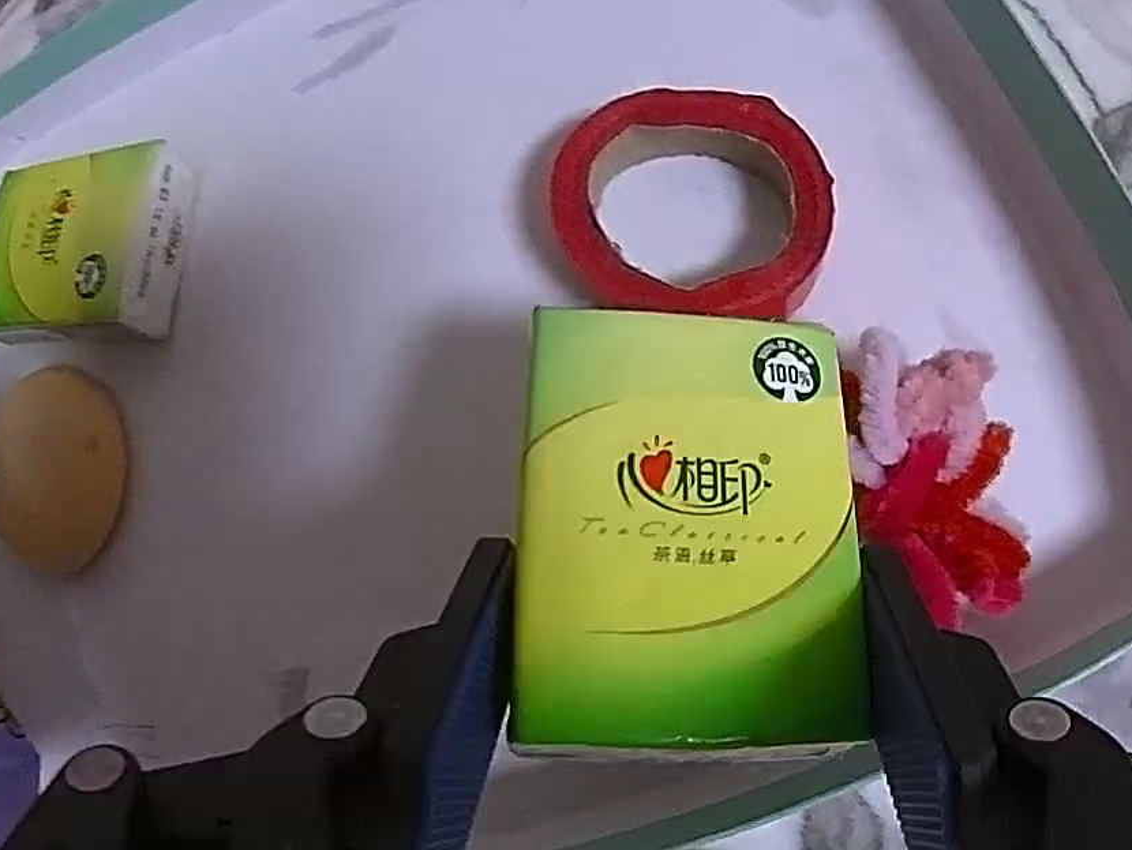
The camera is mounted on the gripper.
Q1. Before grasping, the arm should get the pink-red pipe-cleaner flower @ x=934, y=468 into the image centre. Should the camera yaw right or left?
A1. right

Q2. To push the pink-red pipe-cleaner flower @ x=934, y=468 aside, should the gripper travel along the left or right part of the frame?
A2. right

